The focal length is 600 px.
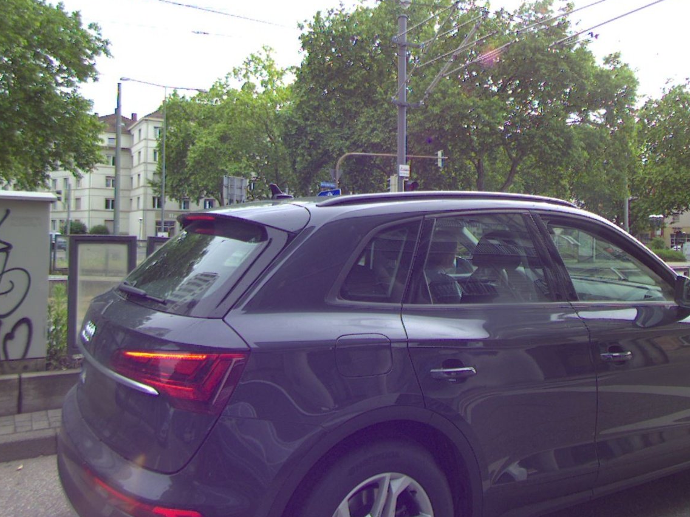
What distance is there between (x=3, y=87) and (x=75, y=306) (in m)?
33.6

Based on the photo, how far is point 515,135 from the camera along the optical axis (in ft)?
125

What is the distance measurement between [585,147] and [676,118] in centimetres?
4121

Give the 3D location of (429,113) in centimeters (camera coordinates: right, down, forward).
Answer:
(520, -854, 3623)

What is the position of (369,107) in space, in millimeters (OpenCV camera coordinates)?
(1834, -10707, 43584)

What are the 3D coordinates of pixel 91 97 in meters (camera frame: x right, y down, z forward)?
(-13.89, -8.47, 32.44)

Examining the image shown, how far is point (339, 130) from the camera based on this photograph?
44.7 m

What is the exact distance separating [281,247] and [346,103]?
2111 inches

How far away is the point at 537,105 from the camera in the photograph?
36476 millimetres

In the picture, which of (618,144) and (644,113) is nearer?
(618,144)

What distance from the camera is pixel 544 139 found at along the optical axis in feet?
119

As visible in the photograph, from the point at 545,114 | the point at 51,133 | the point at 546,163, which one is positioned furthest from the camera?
the point at 546,163

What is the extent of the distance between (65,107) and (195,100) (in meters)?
37.1

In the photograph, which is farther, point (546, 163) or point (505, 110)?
point (546, 163)

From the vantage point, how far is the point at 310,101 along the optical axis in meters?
48.4

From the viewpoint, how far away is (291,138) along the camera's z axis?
146 ft

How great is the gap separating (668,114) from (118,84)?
208 ft

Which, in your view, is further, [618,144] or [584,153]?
[618,144]

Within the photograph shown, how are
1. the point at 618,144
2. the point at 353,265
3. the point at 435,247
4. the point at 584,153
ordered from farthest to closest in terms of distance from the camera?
the point at 618,144
the point at 584,153
the point at 435,247
the point at 353,265

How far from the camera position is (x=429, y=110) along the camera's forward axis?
119 feet

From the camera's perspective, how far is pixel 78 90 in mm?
31723

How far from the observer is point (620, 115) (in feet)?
132

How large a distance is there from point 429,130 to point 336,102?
37.1ft
